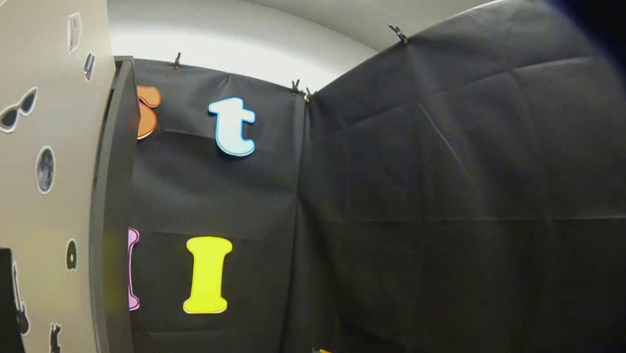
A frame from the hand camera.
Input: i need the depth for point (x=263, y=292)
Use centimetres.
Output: 102.2
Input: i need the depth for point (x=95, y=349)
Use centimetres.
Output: 24.5
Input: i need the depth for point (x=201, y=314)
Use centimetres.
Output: 84.7
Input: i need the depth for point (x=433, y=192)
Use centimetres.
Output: 70.8
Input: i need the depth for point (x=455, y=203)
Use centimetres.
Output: 64.5
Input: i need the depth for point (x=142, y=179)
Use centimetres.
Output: 83.1
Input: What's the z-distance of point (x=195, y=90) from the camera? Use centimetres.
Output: 105.6
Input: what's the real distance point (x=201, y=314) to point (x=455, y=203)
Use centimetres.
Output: 91.7
